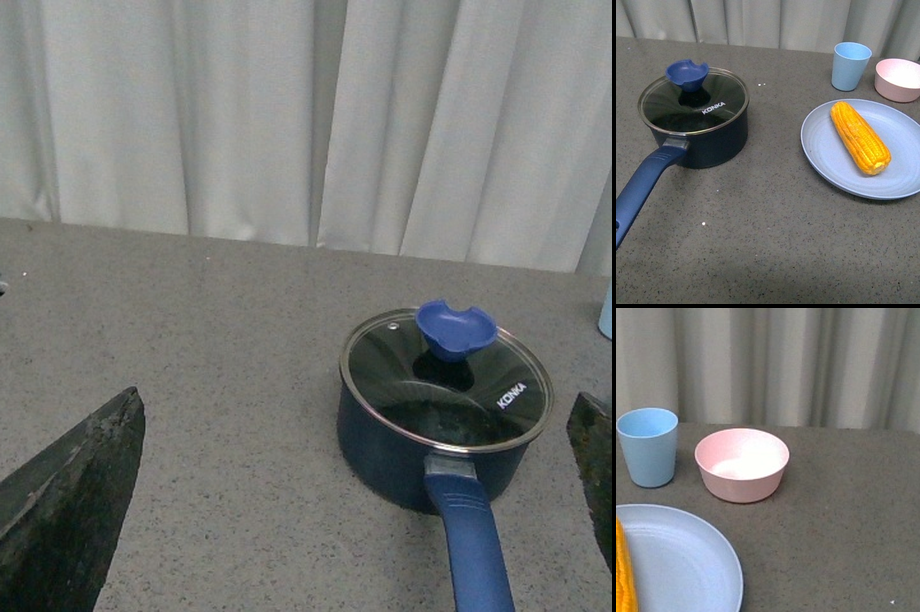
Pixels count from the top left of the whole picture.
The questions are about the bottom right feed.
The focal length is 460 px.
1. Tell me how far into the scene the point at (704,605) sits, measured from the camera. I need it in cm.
42.1
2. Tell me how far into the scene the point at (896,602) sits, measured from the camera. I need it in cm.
45.1
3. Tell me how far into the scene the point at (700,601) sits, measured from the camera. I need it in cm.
42.8
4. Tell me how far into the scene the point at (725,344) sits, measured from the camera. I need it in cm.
67.8
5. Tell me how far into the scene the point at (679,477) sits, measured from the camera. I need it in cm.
61.0
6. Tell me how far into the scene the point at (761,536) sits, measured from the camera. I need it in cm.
51.9
